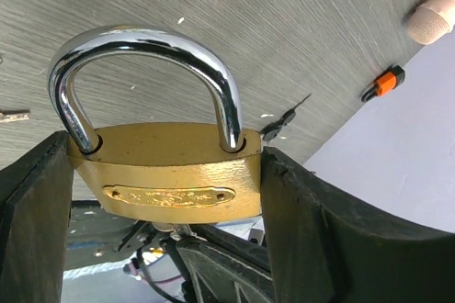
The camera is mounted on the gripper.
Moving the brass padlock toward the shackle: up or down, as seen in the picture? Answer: up
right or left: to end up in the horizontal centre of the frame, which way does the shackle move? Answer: right
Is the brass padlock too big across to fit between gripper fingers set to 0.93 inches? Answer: yes
